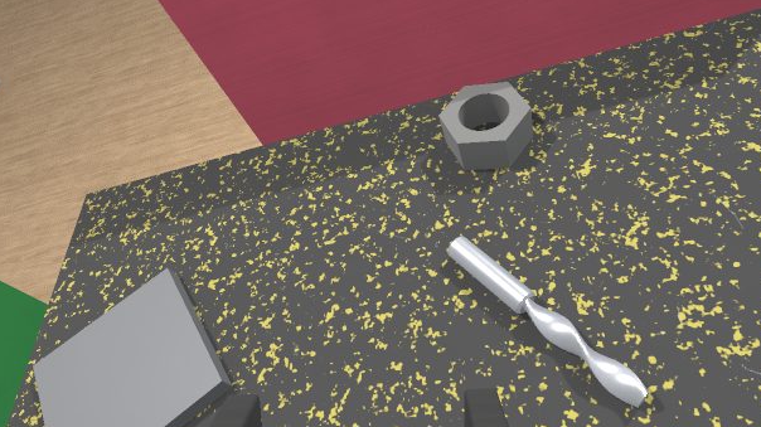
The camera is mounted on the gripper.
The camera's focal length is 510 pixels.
How far do I need to slide sideways to line up with the tile (millimetres)? Answer: left 109 millimetres
If the gripper moves 80 millimetres in the direction it points, is it still short of the drill bit, or not? True or false? Answer: false
What is the distance between the camera and the nut (millimetres)? Answer: 260 millimetres
Determine whether point (542, 392) is within 170 millimetres of the end-effector fingertips. True or false? Answer: true
tcp to the tile along the approach axis, how far
I need it in millimetres. Answer: 59 millimetres
In the wrist camera image, what side-to-side and up-down translation aligns the tool tip with the nut (millimetres)? Answer: right 55 millimetres, up 94 millimetres
